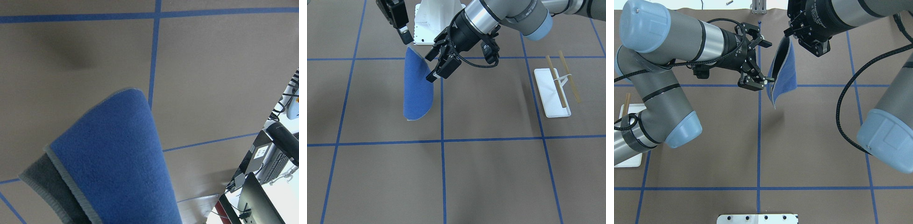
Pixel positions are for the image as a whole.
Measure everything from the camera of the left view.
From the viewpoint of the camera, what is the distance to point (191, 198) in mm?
967

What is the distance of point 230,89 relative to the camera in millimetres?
545

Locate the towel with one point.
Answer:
[117, 173]

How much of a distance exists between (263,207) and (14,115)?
89.3cm

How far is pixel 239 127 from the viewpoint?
0.676 metres

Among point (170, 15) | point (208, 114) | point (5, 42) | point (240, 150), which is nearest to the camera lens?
point (5, 42)

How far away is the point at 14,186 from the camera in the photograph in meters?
0.565

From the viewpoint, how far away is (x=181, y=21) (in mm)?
387

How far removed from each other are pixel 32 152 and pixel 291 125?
1.004 meters

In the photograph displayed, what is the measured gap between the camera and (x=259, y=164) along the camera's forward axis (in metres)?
1.006

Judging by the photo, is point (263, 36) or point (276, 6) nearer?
point (276, 6)

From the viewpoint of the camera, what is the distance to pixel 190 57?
44.5cm

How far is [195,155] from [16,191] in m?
0.533

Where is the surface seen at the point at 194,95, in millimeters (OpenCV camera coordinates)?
(108, -43, 524)

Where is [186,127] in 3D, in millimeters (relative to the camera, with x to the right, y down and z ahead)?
(102, 40, 602)

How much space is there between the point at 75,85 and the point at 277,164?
117.8cm

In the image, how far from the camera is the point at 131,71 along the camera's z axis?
1.404 ft
